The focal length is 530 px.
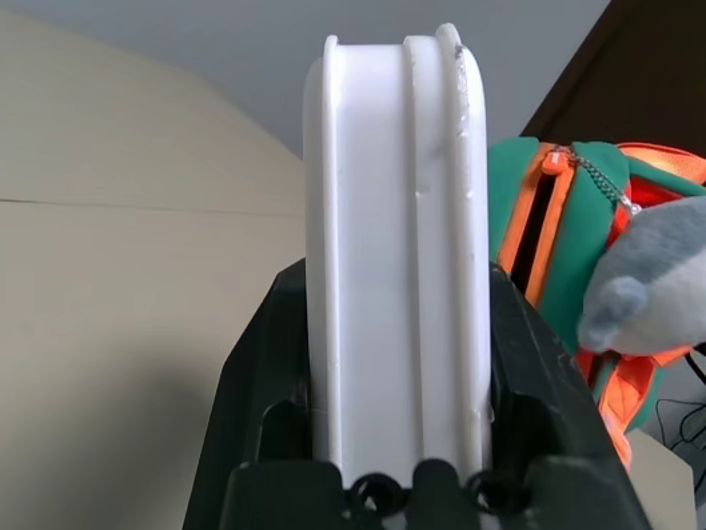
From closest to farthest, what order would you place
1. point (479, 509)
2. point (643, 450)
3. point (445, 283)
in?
point (479, 509), point (445, 283), point (643, 450)

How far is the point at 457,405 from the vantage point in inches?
3.19

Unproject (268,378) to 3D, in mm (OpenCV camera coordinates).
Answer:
(-12, 17, 78)

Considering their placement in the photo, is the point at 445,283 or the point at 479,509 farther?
the point at 445,283

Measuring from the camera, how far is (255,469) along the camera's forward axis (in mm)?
64

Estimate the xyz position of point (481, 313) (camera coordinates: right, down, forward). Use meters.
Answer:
(0.020, 0.008, 0.083)

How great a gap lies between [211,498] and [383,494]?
2.2cm

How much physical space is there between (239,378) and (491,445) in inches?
1.58

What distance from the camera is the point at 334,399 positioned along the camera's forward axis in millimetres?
81

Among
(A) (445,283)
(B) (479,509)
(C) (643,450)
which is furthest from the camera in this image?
(C) (643,450)

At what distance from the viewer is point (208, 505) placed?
0.07m

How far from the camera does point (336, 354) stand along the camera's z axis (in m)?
0.08

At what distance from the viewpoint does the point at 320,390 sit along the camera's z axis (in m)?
0.08

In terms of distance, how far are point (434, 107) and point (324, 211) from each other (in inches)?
0.95

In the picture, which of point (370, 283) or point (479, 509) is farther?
point (370, 283)

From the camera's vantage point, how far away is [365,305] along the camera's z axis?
0.08 meters

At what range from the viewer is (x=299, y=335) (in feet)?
0.29

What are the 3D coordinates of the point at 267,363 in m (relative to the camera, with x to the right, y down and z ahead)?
(-0.013, 0.015, 0.082)

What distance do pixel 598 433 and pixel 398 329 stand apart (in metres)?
0.03

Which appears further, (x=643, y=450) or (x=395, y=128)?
(x=643, y=450)

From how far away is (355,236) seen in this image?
0.272ft

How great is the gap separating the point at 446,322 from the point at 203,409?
0.28 meters
